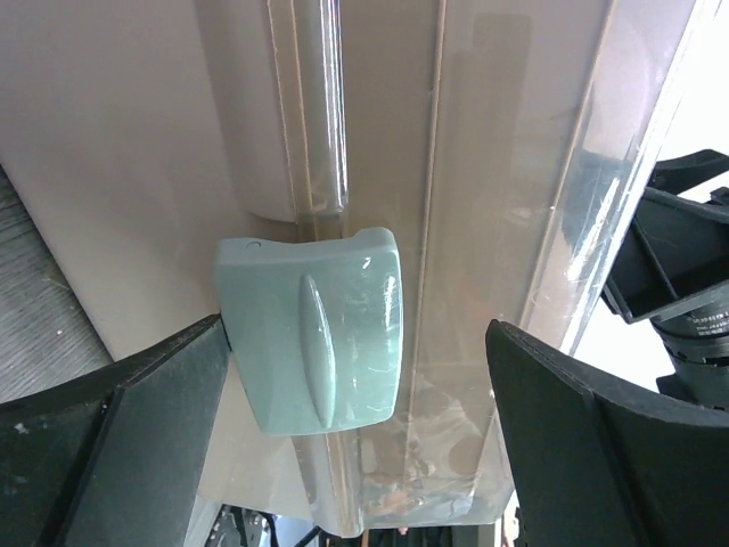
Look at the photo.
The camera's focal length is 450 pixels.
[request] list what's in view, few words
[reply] pale green latch, clear plastic container, dark gripper fingers, black equipment
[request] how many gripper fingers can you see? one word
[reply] Two
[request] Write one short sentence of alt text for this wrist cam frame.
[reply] A gripper's dark fingers sit either side of a pale green clip on a clear plastic container.
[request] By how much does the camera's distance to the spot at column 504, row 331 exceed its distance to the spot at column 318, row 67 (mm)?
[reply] 20 mm.
